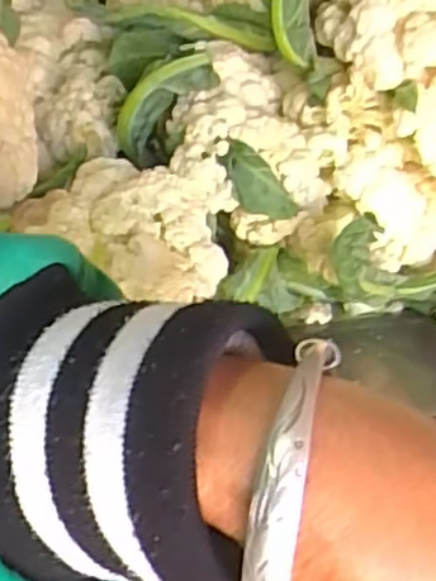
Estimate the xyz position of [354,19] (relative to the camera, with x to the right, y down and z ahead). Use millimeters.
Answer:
(65, -128, 394)

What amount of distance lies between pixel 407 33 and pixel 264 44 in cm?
11.4

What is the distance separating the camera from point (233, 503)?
0.145m

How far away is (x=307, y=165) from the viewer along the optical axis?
1.355 feet

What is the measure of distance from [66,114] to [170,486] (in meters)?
0.346

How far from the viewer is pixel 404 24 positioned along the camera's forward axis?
38.2 centimetres

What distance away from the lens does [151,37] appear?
46.3 centimetres

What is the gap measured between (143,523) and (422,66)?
0.310 m

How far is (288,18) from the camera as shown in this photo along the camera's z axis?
39.3 cm

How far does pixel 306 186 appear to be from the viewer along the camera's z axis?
408 mm

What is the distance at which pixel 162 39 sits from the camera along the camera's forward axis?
46.5 centimetres

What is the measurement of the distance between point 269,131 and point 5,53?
0.136 meters

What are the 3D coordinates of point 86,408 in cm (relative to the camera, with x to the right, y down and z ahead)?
(-2.6, 2.3, 14.7)

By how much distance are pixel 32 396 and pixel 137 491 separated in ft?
0.101

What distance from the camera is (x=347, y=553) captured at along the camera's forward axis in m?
0.136

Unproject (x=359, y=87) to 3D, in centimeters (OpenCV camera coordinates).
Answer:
(6.9, -9.8, 40.3)

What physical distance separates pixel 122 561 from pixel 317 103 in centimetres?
31.7

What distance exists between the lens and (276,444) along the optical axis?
14.0cm
